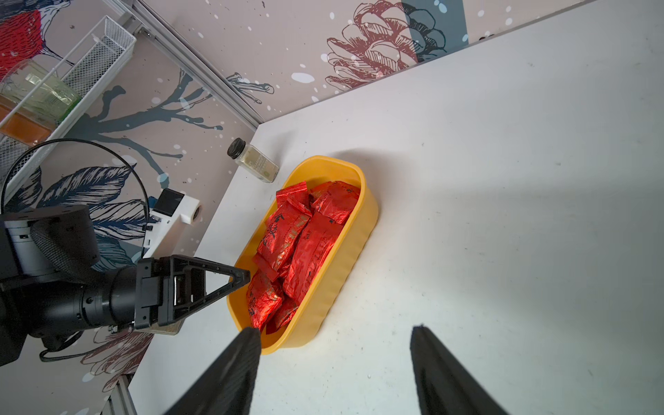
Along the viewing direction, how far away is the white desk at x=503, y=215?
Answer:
23.6 centimeters
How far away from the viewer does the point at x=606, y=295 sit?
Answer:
17.3 centimeters
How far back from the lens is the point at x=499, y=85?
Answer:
30.7 centimeters
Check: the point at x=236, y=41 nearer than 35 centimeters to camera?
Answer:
No
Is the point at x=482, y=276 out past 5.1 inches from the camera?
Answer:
Yes
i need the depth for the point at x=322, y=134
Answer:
50.8 centimeters
